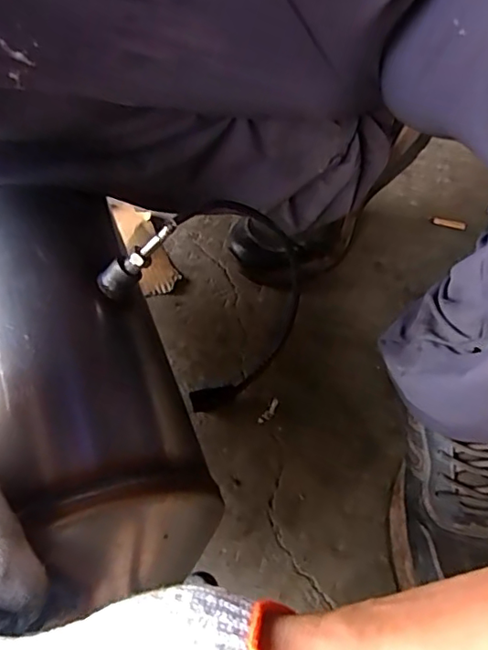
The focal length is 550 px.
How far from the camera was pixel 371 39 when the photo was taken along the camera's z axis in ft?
1.064

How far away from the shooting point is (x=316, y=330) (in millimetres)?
569

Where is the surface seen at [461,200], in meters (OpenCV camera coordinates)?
(0.282, -0.161, 0.725)

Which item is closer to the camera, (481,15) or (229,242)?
(481,15)

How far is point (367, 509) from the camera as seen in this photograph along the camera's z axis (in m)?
0.462

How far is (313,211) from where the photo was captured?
1.676 ft

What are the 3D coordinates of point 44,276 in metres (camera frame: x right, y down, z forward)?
(-0.118, -0.029, 0.326)

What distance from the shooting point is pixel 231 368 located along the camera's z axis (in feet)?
1.752

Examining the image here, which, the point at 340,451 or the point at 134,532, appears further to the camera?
the point at 340,451

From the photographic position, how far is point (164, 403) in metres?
0.335

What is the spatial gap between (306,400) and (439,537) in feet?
0.559

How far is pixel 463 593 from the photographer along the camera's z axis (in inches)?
6.33

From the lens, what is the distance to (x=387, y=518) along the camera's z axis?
45.6 centimetres

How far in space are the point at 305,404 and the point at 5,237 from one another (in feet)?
0.991

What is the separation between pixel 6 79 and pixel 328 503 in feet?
1.250

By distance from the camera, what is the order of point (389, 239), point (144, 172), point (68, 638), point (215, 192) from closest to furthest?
point (68, 638) < point (144, 172) < point (215, 192) < point (389, 239)

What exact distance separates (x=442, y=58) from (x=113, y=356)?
0.250 m

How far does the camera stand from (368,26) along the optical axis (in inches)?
12.26

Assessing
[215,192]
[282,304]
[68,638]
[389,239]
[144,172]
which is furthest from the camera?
[389,239]

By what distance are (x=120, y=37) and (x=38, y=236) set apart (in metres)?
0.127

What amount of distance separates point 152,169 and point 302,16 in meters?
0.167

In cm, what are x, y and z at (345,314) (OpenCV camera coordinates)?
(10.7, -1.1, 58.7)
